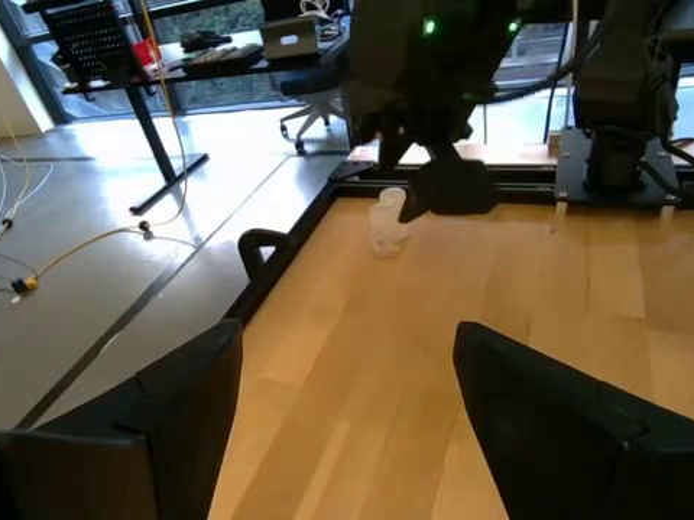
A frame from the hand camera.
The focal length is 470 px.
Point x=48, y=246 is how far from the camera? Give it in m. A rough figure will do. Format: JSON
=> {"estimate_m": 2.65}
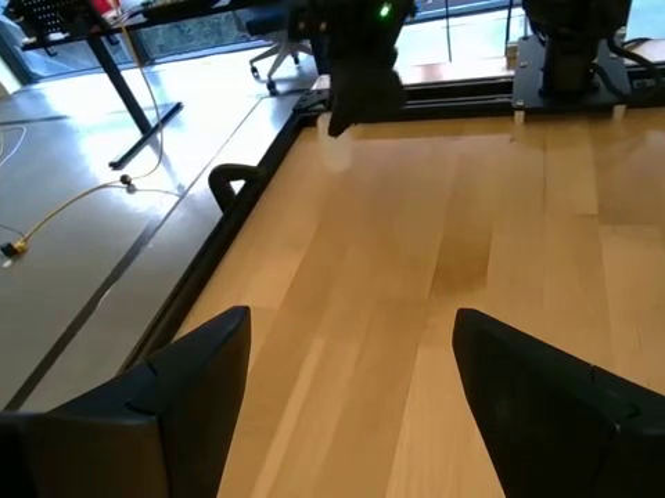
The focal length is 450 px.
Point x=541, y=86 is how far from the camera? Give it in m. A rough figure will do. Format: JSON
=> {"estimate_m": 0.59}
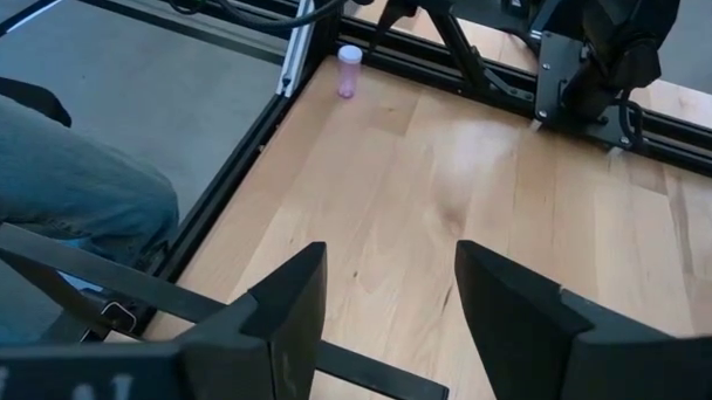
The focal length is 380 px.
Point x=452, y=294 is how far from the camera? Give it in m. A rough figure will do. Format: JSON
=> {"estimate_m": 0.36}
